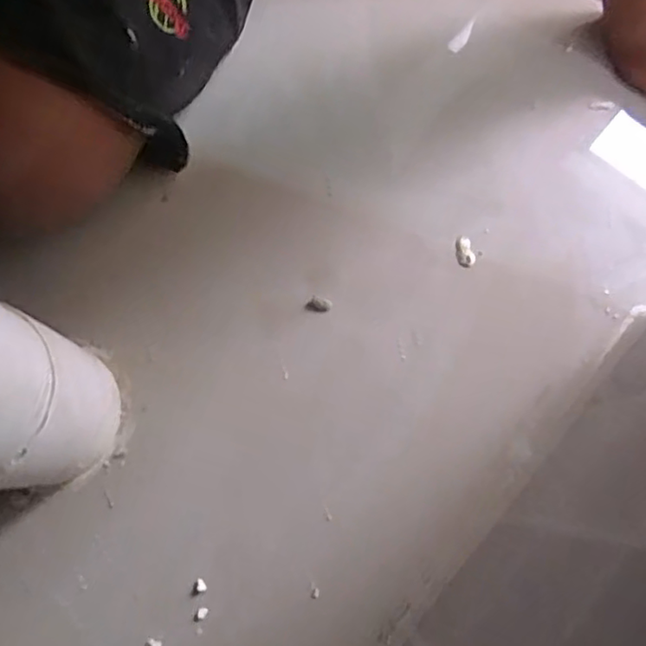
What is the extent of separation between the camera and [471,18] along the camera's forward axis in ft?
1.636

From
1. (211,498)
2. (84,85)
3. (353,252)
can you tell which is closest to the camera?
(84,85)

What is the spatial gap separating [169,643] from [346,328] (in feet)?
0.733

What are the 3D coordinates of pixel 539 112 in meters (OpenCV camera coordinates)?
(0.169, -0.165, 0.481)

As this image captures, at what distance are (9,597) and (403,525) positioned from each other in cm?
24.4

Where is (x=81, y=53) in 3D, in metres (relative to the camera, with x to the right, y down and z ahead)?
(-0.139, -0.155, 0.351)

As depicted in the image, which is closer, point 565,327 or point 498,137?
point 565,327

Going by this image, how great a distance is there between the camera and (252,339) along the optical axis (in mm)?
430

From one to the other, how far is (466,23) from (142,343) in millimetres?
359

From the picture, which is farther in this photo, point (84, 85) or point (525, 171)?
point (525, 171)

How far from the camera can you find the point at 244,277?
1.450 feet

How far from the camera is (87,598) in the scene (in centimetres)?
38.1

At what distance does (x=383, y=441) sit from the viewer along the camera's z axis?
40.7 centimetres

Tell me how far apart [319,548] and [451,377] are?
139 mm

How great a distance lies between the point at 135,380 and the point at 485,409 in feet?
0.766

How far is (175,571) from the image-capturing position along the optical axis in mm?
387

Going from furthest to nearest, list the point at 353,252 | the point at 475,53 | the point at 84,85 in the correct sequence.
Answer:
the point at 475,53 → the point at 353,252 → the point at 84,85

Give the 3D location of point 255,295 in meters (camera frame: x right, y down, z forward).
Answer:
(-0.048, -0.020, 0.438)

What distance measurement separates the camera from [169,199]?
1.465ft

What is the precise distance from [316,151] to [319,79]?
2.41 inches

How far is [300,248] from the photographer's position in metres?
0.448

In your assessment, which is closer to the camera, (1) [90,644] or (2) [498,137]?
(1) [90,644]

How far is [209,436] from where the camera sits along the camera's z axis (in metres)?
0.411
